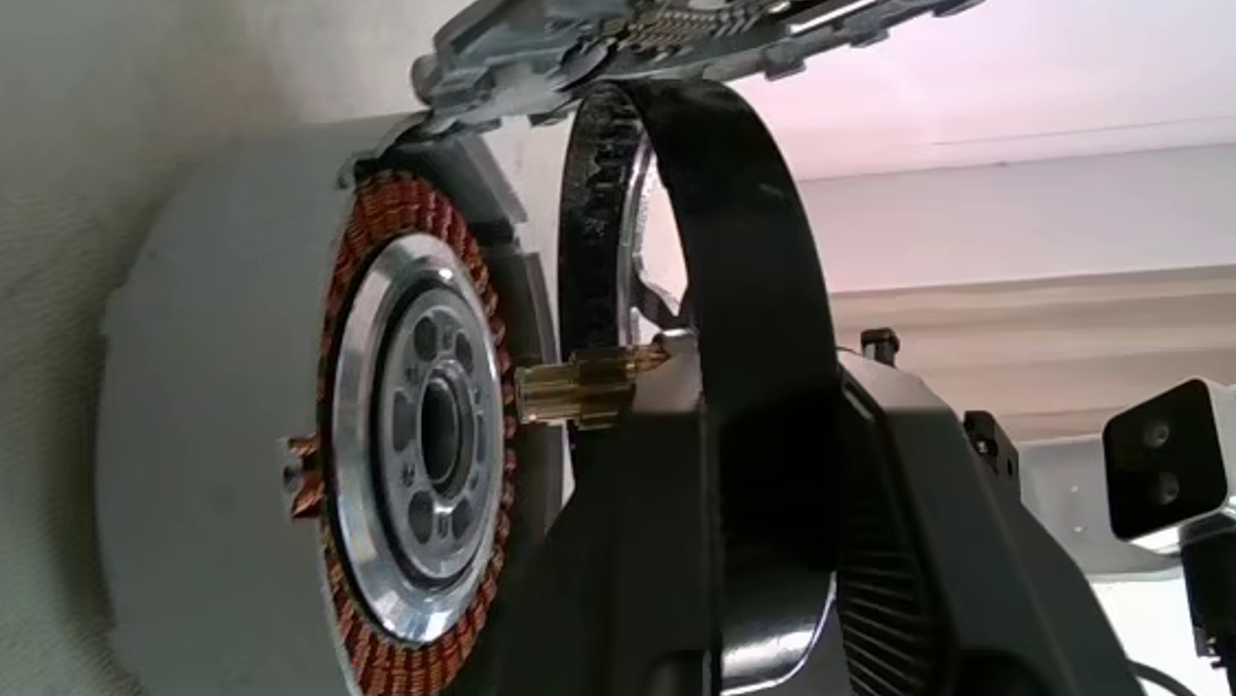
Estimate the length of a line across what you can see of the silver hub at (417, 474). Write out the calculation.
Real size ≈ 6.1 cm
Edge pixels: (417, 236), (417, 642)
Size in the image = 642 - 236 = 406 px
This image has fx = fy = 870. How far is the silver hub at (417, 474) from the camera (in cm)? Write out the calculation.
Depth = focal length × real size / size in the image = 870 × 6.1 / 406 = 13.1 cm
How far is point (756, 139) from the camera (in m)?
0.10
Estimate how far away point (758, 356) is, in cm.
8.3
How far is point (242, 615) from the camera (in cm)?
9.5
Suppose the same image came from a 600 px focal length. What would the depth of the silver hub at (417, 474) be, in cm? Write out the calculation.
Depth = focal length × real size / size in the image = 600 × 6.1 / 406 = 9.0 cm
